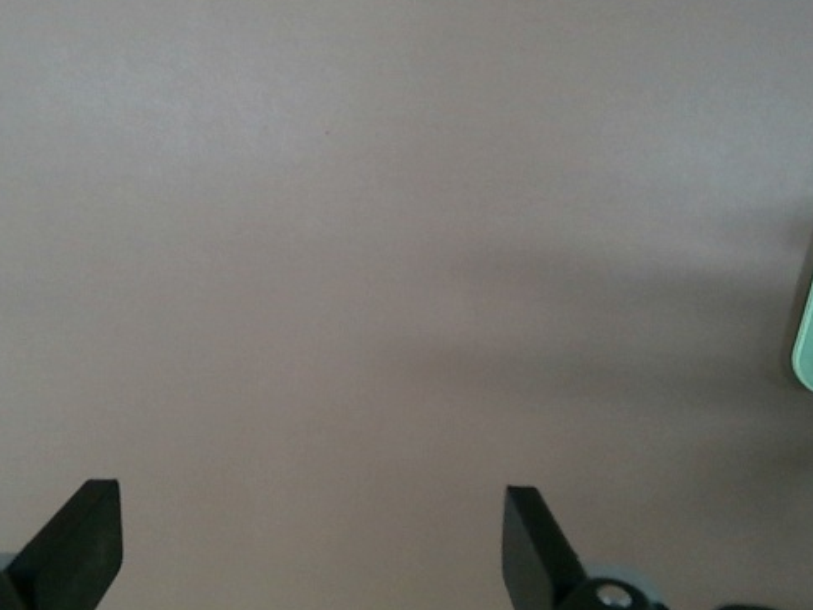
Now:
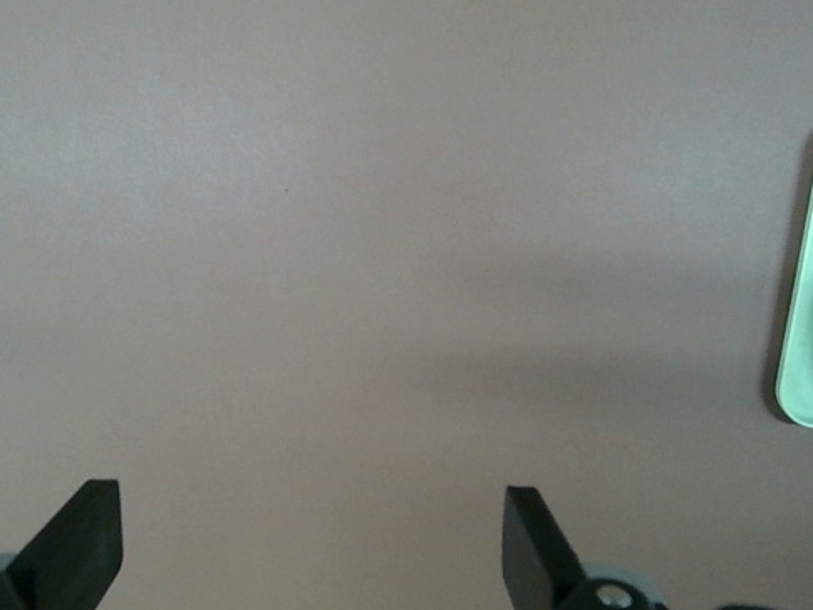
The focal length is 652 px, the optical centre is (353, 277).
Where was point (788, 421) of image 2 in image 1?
[804, 390]
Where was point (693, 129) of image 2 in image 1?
[733, 95]
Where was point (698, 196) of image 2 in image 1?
[732, 162]
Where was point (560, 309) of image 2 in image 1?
[587, 266]
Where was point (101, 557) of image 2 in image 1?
on the gripper
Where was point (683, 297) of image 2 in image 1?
[709, 261]
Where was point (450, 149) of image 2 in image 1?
[489, 101]
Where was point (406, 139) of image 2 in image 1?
[447, 89]
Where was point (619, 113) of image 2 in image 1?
[660, 74]
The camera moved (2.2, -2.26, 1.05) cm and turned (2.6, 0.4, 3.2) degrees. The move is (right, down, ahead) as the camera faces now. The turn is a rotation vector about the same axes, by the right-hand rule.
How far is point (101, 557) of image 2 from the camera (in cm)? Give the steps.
Same point in image 1: it moves with the camera, so can't triangulate
Depth by eye ≈ 13.9 cm
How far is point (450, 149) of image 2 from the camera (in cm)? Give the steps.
Same point in image 1: (489, 101)
Lens distortion: small
Without the rotation = (489, 101) rotated by (-2.6, -0.4, -3.2) degrees = (474, 126)
Disparity in x = 474 − 450 = 24 px
Pixels from centre = 474 − 353 = 121 px
Depth = (focal length × move right − pixels from centre × move ahead) ÷ disparity = (652 × 2.2 − 121 × 1.05) ÷ 24 = (1434.4 − 127.05) ÷ 24 = 1307.35 ÷ 24 = 54.5 cm
